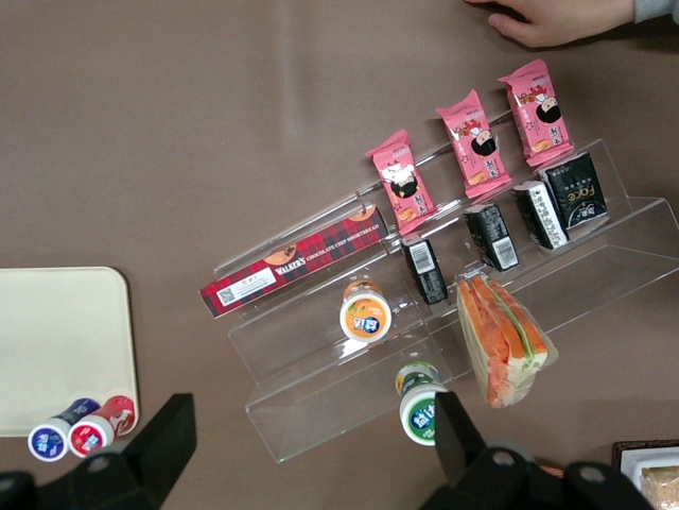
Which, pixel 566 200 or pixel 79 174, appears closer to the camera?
pixel 566 200

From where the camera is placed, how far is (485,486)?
0.282 feet

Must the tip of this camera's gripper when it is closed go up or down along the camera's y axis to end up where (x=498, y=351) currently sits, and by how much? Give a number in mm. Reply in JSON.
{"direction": "down", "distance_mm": 31}

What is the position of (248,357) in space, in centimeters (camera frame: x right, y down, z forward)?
(-14.4, 15.4, 61.7)

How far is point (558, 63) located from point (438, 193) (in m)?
0.240

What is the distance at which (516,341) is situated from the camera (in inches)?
14.20

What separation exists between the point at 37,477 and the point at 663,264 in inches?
37.60

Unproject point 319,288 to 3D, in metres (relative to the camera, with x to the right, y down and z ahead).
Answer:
(-0.035, 0.048, 0.594)

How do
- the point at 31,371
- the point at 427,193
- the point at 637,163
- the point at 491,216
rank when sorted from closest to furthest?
1. the point at 491,216
2. the point at 427,193
3. the point at 637,163
4. the point at 31,371

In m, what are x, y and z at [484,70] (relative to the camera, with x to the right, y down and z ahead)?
(0.194, -0.255, 0.561)

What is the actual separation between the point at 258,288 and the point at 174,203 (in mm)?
211

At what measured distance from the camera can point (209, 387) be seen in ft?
2.068

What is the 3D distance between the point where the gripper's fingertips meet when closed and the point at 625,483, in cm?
9.8

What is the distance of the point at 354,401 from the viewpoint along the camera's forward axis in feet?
1.815

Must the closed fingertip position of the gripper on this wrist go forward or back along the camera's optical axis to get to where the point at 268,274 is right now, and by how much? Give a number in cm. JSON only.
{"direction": "forward", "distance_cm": 33.8}

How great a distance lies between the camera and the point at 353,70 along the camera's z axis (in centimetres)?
56.7

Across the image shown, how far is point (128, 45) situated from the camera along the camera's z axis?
57.2 cm

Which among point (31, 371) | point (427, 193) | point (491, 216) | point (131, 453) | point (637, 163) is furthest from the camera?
point (31, 371)

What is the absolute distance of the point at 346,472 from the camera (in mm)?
641

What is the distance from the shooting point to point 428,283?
1.497 ft

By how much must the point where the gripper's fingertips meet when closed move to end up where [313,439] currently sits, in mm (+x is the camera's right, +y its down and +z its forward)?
(-27, 168, 335)

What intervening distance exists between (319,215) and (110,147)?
32.0cm

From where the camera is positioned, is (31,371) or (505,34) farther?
(31,371)

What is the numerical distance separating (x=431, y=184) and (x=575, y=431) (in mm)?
439

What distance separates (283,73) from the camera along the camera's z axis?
57.0cm

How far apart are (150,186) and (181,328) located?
8.55 inches

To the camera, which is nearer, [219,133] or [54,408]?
[219,133]
